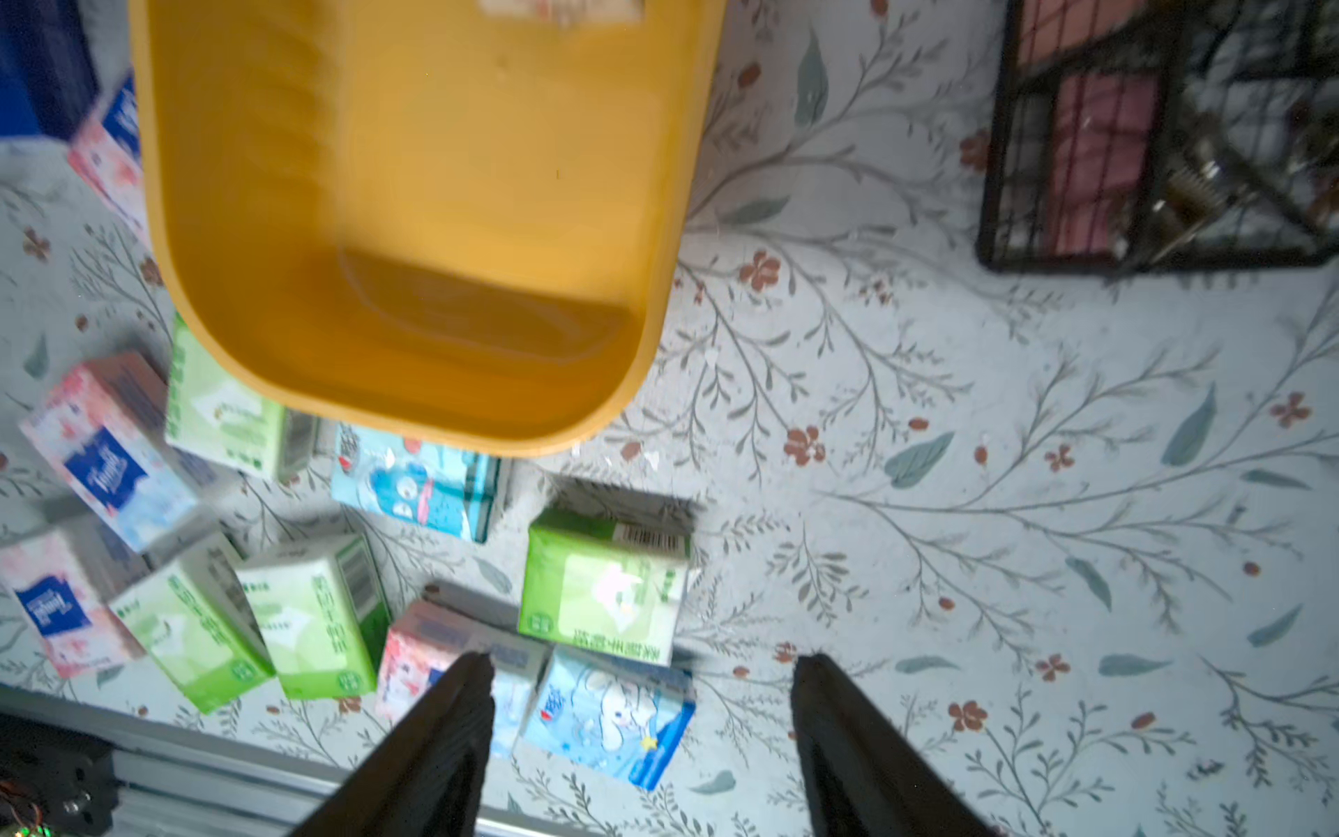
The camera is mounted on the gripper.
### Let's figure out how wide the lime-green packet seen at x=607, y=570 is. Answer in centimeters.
about 7.1 centimetres

